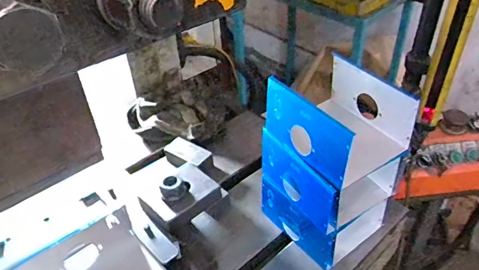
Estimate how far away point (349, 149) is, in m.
0.516
